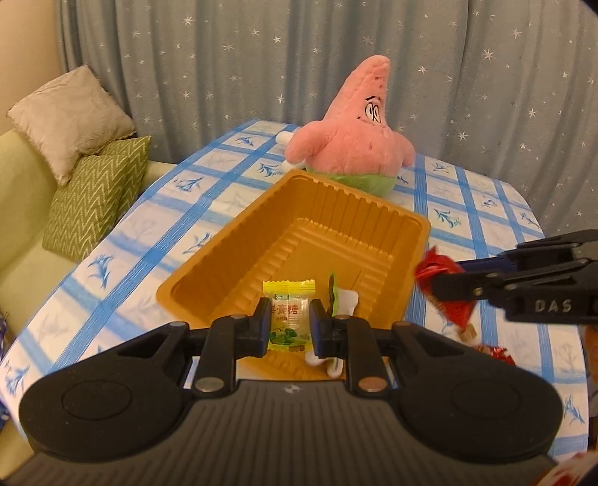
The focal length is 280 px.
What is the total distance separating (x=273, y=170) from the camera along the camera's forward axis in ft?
1.764

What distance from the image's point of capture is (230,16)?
0.598 metres

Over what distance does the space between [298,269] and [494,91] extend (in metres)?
0.698

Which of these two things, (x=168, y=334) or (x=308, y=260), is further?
(x=308, y=260)

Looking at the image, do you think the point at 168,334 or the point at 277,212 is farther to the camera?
the point at 277,212

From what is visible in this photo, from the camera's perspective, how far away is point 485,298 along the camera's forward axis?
0.130 meters

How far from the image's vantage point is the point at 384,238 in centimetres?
37.3

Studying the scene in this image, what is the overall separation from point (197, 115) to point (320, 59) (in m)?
0.460

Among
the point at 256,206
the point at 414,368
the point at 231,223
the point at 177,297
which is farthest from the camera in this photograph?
the point at 256,206

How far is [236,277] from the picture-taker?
0.330 m

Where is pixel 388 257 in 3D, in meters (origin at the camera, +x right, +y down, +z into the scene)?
(0.135, 0.029, 0.374)

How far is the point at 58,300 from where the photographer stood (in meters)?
0.280

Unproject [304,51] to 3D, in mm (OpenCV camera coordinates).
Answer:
(33, -492, 623)

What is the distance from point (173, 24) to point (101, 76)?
1.645 ft

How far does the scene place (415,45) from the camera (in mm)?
493

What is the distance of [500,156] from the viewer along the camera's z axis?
593 mm

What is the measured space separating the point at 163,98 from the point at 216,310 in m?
0.943

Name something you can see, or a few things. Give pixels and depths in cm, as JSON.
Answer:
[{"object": "plush toy", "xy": [358, 138], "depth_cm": 38.1}, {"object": "table", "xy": [209, 209], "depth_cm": 43.7}, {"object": "tray", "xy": [407, 224], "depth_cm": 34.8}]
